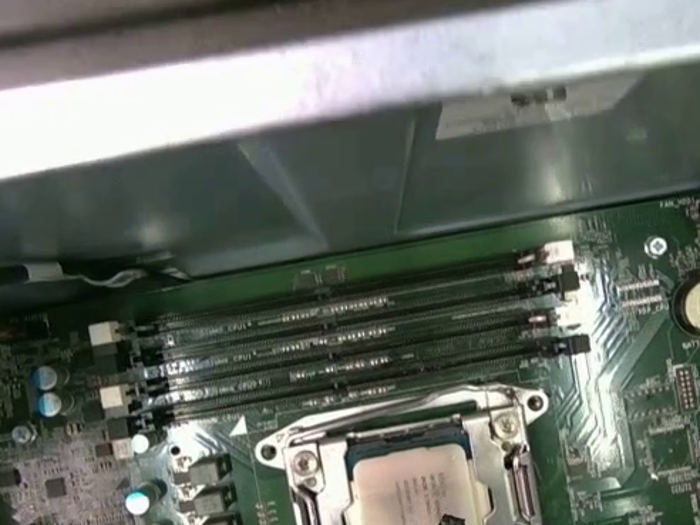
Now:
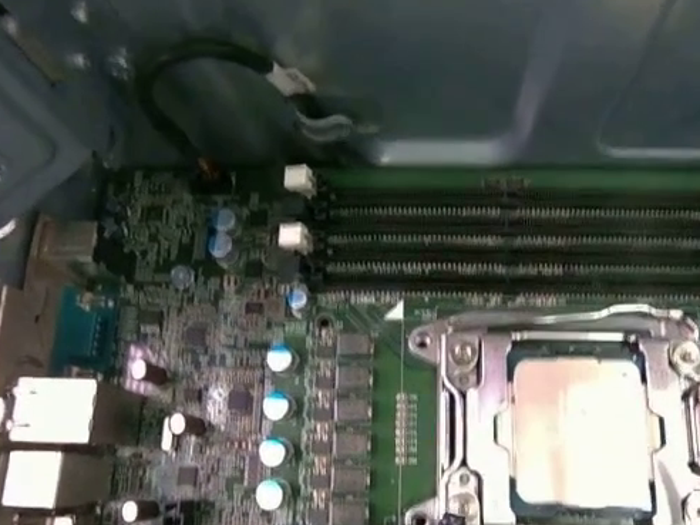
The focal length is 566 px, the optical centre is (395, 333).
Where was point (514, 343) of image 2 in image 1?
[350, 443]
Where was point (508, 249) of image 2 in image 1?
[331, 353]
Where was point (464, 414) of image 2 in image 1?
[317, 516]
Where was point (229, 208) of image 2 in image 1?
[50, 358]
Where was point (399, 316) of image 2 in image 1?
[243, 431]
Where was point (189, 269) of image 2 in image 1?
[30, 425]
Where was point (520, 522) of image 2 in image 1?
out of view
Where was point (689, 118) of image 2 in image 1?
[477, 210]
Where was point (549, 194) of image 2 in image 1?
[364, 281]
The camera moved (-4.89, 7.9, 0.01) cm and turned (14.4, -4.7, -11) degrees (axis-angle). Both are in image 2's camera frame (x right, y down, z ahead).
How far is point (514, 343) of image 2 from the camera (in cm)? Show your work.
Same point in image 1: (350, 443)
Lens distortion: small
Without the rotation = (350, 443) rotated by (-14.4, 4.7, 11) degrees = (359, 593)
Disparity in y = 593 − 343 = 250 px
Pixels from centre = 593 − 333 = 260 px
Depth = (focal length × move down − pixels from centre × move ahead) ÷ disparity = (566 × 7.9 − 260 × 0.01) ÷ 250 = (4471.4 − 2.6) ÷ 250 = 4468.8 ÷ 250 = 17.9 cm
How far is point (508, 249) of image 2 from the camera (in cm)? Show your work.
Same point in image 1: (331, 353)
Lens distortion: small
Without the rotation = (331, 353) rotated by (-14.4, 4.7, 11) degrees = (359, 490)
Disparity in y = 490 − 249 = 241 px
Pixels from centre = 490 − 333 = 157 px
Depth = (focal length × move down − pixels from centre × move ahead) ÷ disparity = (566 × 7.9 − 157 × 0.01) ÷ 241 = (4471.4 − 1.57) ÷ 241 = 4469.83 ÷ 241 = 18.5 cm
